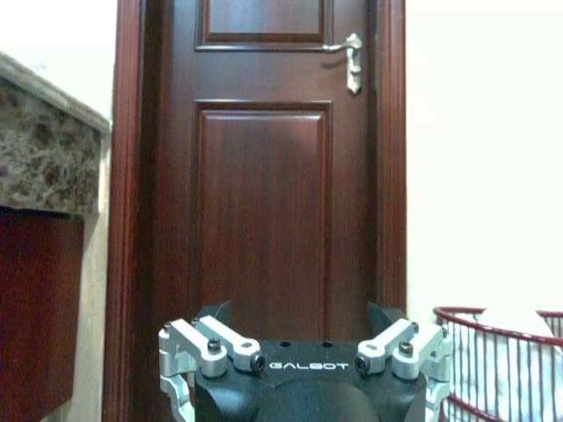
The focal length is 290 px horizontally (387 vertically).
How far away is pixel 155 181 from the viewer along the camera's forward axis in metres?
0.89

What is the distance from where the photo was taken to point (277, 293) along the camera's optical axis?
0.89 metres

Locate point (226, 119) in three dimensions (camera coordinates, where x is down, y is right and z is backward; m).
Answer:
(-0.225, -0.189, -0.915)

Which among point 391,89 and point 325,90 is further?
point 325,90

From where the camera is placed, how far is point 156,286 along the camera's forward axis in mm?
891

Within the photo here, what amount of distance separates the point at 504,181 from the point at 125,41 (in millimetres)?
1100

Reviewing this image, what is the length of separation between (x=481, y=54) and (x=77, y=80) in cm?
114.8

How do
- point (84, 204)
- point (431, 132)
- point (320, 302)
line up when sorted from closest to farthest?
point (84, 204) → point (431, 132) → point (320, 302)

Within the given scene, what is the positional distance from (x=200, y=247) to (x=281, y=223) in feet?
0.86

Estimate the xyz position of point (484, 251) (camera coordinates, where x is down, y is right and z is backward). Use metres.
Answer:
(0.081, 0.541, -0.774)

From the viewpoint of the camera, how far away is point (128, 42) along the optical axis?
80.7 centimetres

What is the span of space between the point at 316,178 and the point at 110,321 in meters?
0.66

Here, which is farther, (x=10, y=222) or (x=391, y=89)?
(x=391, y=89)

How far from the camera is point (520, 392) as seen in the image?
56.8 centimetres

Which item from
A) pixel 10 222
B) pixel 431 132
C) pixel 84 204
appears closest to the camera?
pixel 10 222

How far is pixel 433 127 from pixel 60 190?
957 mm

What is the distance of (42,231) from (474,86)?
114.4 centimetres

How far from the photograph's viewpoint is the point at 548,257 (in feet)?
2.53

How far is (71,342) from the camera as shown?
0.77 m

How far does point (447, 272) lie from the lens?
773mm

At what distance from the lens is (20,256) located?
610 millimetres

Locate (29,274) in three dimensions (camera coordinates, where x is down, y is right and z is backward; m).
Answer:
(0.104, -0.569, -0.632)

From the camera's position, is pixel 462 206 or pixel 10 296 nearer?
pixel 10 296
